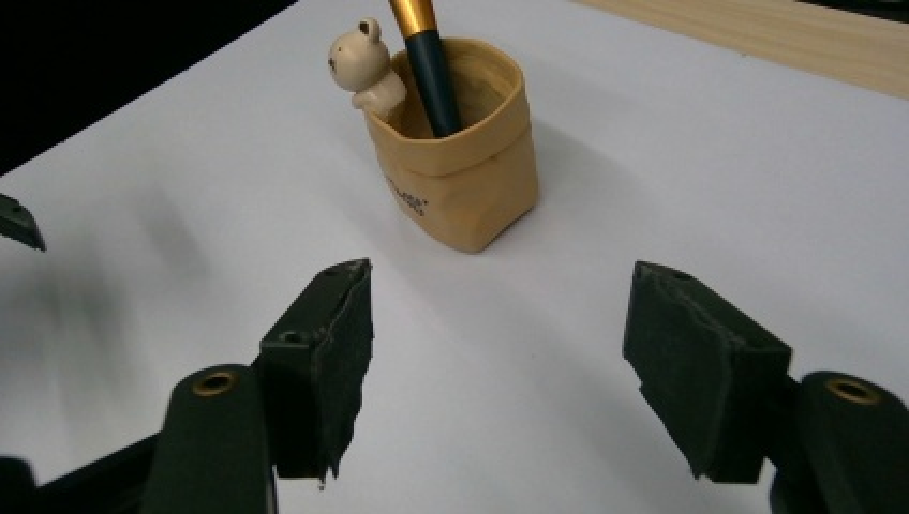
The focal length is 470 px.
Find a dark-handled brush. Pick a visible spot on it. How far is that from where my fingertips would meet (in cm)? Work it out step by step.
Where the fingertips would meet: at (490, 292), depth: about 11.2 cm
Dark-handled brush: at (427, 65), depth: about 21.5 cm
Ahead = object depth - fingertip depth = 21.5 - 11.2 = 10.3 cm
Right of the fingertips: about -2.1 cm
Down from the fingertips: about -9.8 cm
Distance = sqrt(ahead^2 + right^2 + down^2) = sqrt(10.3^2 + (-2.1)^2 + (-9.8)^2) = 14.4 cm
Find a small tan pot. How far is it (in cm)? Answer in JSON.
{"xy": [459, 161], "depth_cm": 19.0}
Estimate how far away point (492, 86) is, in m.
0.222
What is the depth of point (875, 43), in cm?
29.2
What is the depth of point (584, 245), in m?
0.226
